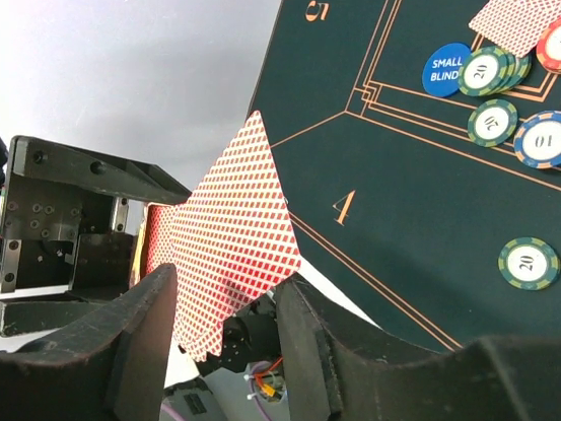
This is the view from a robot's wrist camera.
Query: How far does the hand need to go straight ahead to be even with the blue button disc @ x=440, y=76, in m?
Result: roughly 0.264 m
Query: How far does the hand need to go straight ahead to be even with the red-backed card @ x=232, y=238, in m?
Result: roughly 0.013 m
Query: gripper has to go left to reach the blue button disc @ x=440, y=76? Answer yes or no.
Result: no
